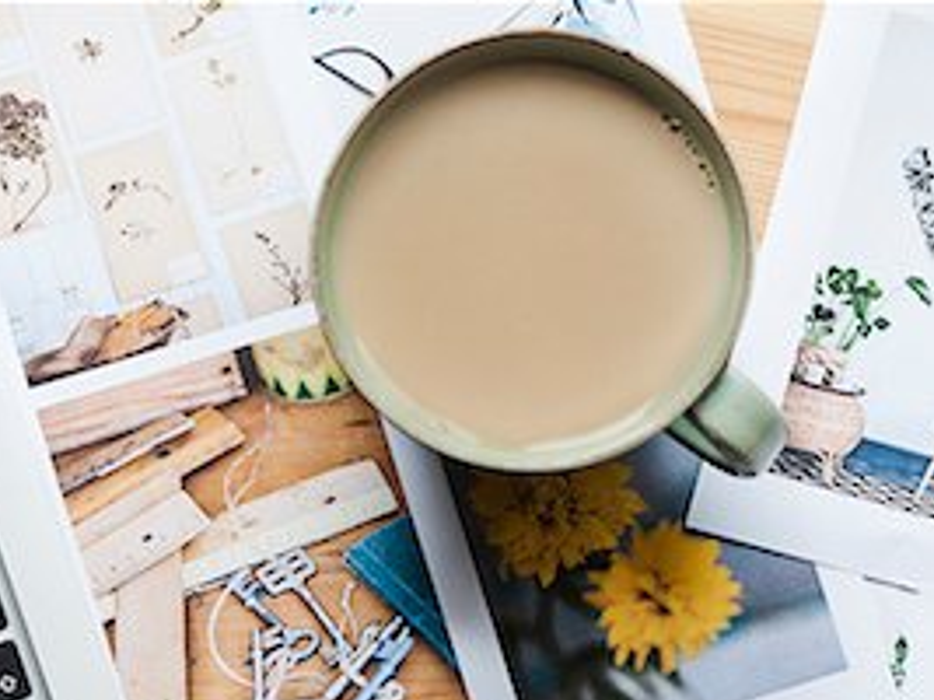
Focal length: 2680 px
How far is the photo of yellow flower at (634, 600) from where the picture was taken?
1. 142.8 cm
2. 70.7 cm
2. 70.7 cm

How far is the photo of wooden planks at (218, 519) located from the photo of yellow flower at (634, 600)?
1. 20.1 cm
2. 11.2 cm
2. 11.2 cm

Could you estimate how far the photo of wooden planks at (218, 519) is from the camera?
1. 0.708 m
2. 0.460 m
1. 0.708 m

